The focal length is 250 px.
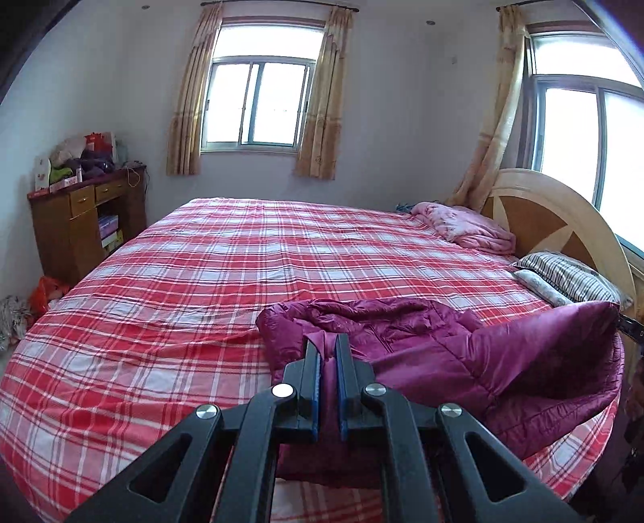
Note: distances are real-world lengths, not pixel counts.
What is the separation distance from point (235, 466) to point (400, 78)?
107.84 inches

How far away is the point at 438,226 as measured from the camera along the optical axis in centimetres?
120.9

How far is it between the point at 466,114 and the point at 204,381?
2338 millimetres

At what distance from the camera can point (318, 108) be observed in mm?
1762

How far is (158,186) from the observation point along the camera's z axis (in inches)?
73.47

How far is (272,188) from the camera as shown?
2.128 metres

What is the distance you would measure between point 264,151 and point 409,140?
1.401m

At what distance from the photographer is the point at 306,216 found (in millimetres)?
1159

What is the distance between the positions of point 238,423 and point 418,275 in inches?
28.20

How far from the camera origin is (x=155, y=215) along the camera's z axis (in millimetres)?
1975

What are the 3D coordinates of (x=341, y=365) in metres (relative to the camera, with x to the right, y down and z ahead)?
(0.007, 0.037, 0.098)

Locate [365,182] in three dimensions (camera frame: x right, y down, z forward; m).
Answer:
(0.385, -0.903, 2.218)

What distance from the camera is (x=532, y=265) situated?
0.785 m

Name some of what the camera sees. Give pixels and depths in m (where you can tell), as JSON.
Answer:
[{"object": "magenta padded jacket", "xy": [423, 342]}, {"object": "red plaid bed", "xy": [241, 257], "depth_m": 0.663}]

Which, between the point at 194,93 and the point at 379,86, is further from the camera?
the point at 379,86

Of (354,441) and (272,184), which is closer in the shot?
(354,441)

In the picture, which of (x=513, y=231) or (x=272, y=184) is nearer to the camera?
(x=513, y=231)

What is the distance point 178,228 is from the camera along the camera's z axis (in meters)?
0.821
